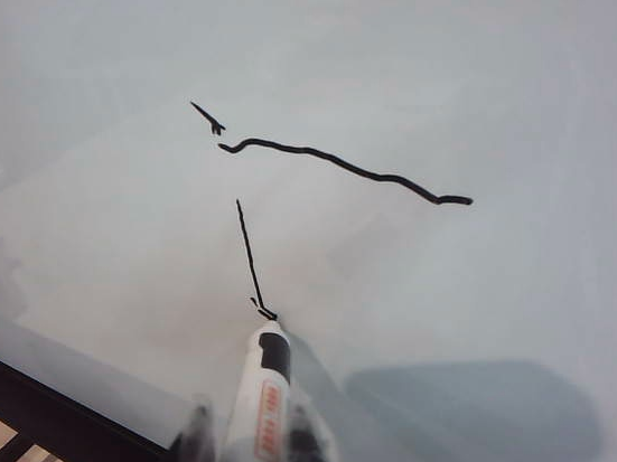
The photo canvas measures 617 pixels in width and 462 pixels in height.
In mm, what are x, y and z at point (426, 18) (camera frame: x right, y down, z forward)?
(26, -47, 112)

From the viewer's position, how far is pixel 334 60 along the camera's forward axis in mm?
128

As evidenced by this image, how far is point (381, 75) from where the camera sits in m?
0.124

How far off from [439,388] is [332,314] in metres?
0.043

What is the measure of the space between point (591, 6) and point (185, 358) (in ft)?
0.738

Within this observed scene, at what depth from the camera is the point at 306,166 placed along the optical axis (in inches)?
5.95

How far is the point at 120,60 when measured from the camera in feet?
0.547

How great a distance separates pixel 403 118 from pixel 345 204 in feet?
0.112

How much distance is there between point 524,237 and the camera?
129 mm

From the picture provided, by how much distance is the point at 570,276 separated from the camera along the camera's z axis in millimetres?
129

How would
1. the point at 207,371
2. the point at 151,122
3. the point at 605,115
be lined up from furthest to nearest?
the point at 207,371 > the point at 151,122 > the point at 605,115

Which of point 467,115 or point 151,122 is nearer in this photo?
point 467,115

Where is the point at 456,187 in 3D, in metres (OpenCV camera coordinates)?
(0.038, -0.011, 0.131)

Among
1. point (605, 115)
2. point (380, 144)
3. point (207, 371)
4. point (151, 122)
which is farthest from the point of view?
point (207, 371)

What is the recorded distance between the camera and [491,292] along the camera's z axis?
143 mm

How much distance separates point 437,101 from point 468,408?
0.106 meters

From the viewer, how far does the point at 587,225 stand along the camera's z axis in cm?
12.0

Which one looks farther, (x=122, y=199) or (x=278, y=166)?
(x=122, y=199)

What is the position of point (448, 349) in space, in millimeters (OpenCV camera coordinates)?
(44, 37, 163)

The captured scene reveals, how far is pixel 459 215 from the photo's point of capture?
135 millimetres

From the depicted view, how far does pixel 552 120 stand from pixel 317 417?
16.2 cm

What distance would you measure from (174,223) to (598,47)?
152 mm

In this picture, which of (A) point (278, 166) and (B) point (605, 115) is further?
(A) point (278, 166)
